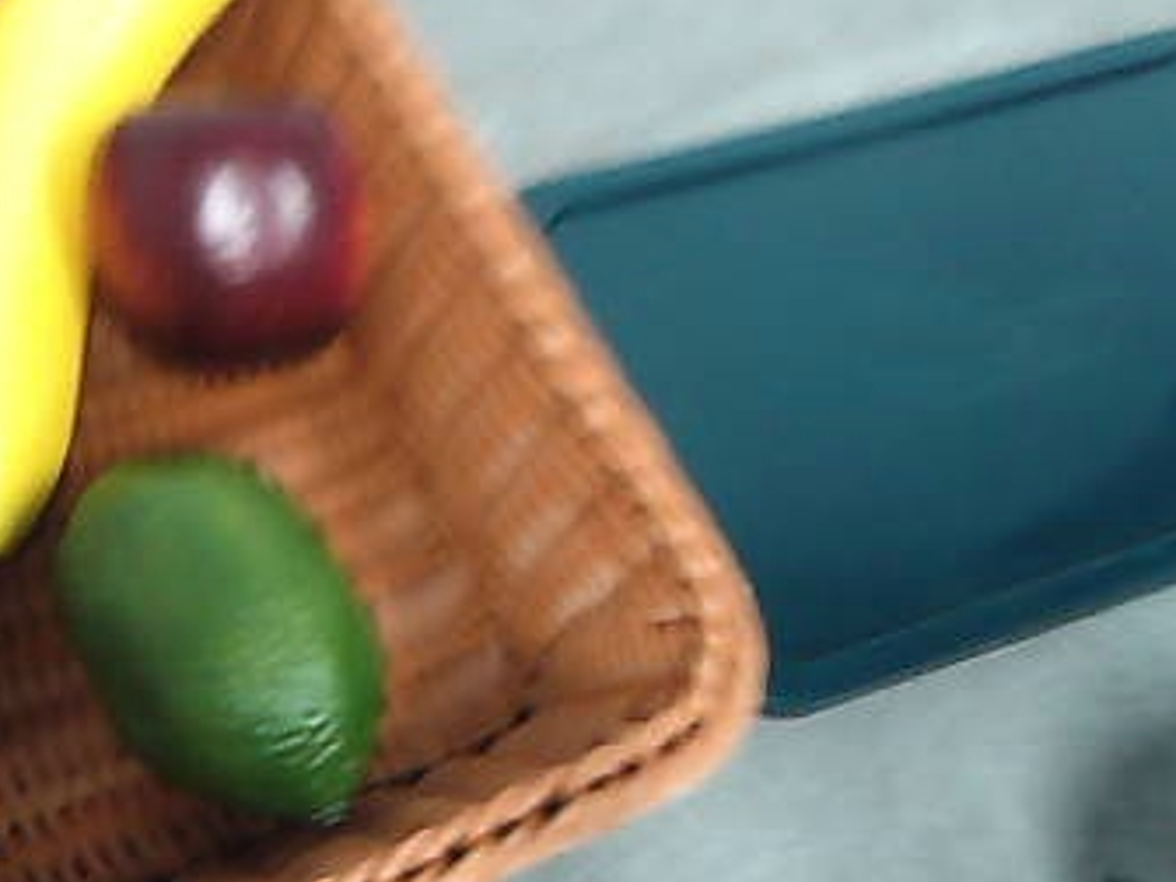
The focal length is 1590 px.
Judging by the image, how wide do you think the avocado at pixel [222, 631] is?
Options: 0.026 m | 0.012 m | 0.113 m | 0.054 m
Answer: 0.054 m
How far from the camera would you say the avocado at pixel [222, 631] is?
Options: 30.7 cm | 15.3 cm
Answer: 30.7 cm
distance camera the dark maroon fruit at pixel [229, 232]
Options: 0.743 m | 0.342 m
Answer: 0.342 m
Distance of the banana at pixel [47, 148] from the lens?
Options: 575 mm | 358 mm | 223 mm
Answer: 358 mm
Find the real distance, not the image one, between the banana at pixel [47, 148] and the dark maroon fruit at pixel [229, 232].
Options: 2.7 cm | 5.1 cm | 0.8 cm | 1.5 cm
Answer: 5.1 cm
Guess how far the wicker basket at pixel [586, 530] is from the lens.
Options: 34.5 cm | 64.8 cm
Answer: 34.5 cm
